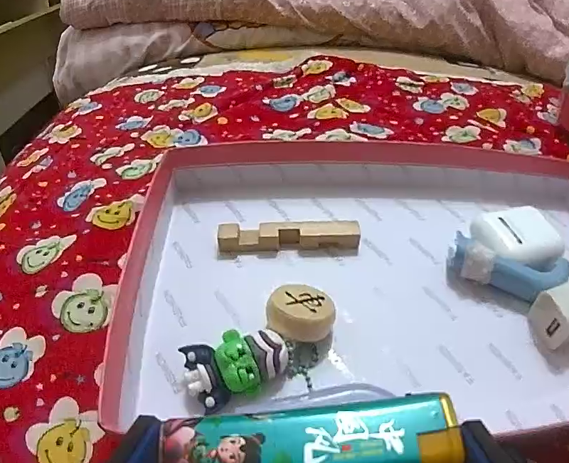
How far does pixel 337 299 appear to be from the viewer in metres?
0.214

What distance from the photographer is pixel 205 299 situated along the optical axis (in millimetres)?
216

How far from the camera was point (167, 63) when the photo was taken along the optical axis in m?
0.664

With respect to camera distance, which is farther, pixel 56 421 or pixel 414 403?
pixel 56 421

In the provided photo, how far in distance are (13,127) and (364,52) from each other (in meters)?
1.654

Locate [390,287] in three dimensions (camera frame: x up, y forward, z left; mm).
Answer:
(-28, 219, -55)

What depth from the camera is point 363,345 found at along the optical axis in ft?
0.641

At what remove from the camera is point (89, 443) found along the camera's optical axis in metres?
0.163

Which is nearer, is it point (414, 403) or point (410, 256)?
point (414, 403)

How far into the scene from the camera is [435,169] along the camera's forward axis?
0.266m

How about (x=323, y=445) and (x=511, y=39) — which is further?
(x=511, y=39)

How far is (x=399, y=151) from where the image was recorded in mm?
260

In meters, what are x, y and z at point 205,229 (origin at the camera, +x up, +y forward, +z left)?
(0.002, 0.251, 0.045)

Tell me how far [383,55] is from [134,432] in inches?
26.51

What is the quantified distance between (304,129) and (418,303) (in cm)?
21.1

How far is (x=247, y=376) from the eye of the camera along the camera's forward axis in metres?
0.170

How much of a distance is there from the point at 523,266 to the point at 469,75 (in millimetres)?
509

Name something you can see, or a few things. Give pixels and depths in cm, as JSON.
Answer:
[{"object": "green toy keychain", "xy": [231, 361], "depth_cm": 16.9}, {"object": "white earbud case", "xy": [516, 233], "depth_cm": 21.7}, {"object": "red tray", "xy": [126, 276], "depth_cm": 19.0}, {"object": "charger plug", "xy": [562, 315], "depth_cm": 17.6}, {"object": "wooden block", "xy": [290, 236], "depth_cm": 23.7}, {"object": "teal picture lighter", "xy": [310, 446], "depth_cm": 9.9}]
